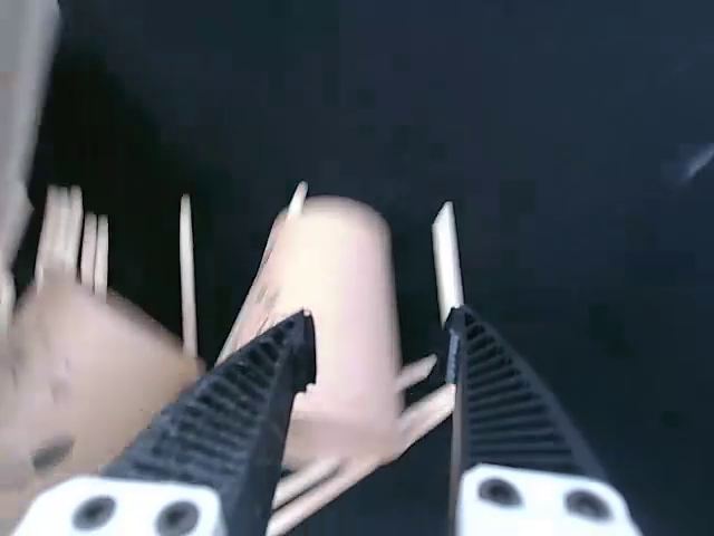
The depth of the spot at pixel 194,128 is 27 cm.
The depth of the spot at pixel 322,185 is 26 cm.
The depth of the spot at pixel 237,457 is 9 cm.
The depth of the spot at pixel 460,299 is 25 cm.
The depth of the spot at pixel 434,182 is 26 cm.
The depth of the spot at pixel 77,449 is 17 cm.
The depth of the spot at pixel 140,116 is 28 cm.
